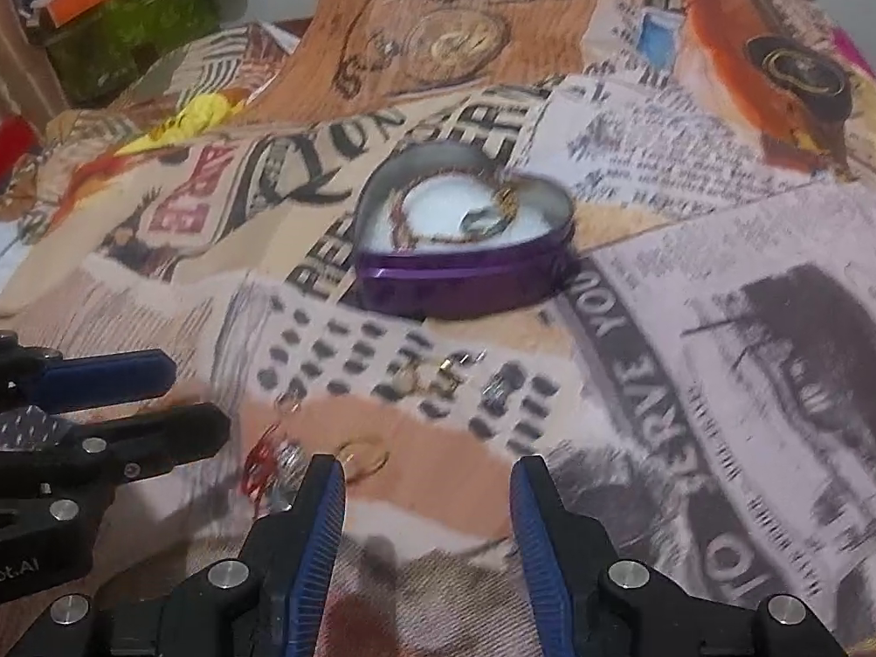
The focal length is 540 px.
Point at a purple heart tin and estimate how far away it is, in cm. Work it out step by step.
Pixel: (469, 280)
Edges: (354, 228), (572, 233)
Span in pixels = √((572 − 354)² + (233 − 228)²) = 218 px
True span ≈ 9.4 cm
Depth = focal length × true span / span in pixels = 540 × 9.4 / 218 = 23.3 cm
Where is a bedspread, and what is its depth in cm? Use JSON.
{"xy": [760, 379], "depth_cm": 18.1}
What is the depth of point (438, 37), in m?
0.57
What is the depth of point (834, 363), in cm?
17.5
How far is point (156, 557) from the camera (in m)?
0.15
